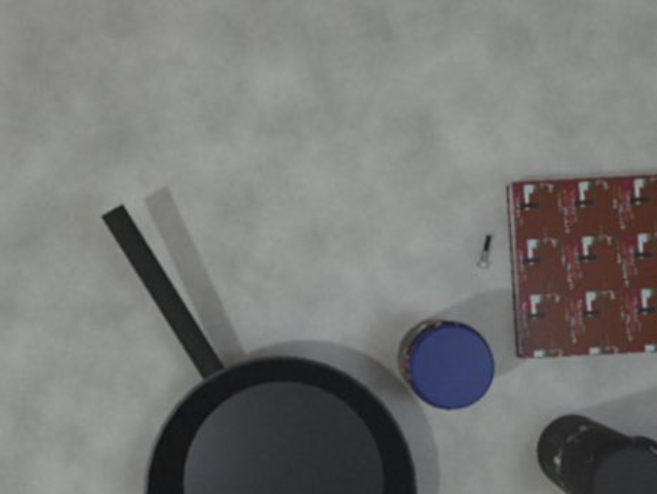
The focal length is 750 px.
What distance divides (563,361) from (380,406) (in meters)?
0.18

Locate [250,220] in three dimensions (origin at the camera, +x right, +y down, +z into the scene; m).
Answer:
(-0.074, -0.025, 0.713)

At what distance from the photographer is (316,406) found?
695mm

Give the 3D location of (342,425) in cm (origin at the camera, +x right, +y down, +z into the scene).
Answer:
(1.3, 16.6, 69.3)

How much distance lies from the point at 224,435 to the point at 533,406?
0.29 meters

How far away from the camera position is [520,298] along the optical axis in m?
0.68

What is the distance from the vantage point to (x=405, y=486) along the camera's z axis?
659 mm

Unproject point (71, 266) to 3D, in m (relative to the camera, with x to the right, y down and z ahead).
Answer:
(-0.243, 0.019, 0.712)

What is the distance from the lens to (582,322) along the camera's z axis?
678 millimetres

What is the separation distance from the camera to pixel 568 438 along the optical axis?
2.049 ft

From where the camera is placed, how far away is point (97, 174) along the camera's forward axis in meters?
0.72

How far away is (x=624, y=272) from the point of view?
681 millimetres

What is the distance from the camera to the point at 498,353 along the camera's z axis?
0.70 metres

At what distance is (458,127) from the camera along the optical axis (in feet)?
2.35
